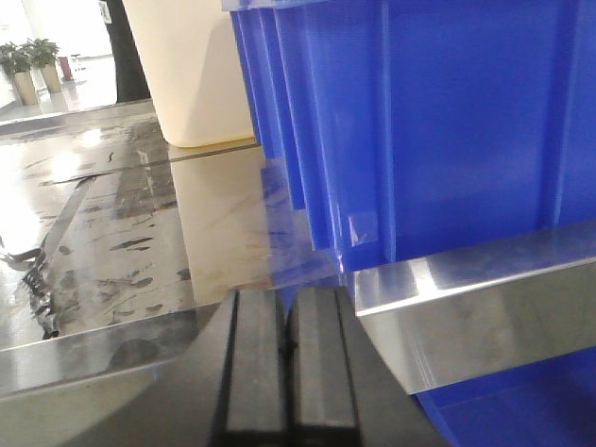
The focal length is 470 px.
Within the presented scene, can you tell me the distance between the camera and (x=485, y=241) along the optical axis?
0.274 metres

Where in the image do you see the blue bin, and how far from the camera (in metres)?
(449, 120), 0.241 metres

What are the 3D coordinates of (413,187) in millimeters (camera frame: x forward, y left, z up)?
(253, -62, 20)

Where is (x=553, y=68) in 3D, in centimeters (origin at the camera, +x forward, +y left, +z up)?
(23.9, -13.0, 7.9)

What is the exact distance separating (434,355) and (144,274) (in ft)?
0.642

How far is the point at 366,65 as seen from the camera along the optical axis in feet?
0.713

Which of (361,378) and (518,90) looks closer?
(361,378)

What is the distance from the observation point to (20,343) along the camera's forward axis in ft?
0.877

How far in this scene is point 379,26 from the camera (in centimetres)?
21.0

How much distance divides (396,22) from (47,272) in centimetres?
29.6

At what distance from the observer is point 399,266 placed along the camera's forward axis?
0.834 ft

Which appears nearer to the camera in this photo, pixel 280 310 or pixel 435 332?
pixel 280 310

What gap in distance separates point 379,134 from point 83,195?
375mm

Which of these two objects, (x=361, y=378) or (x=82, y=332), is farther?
(x=82, y=332)

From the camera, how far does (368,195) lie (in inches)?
9.75

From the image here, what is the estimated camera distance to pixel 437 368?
24.2cm

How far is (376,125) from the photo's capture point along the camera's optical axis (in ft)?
0.758

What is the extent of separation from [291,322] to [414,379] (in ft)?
0.532
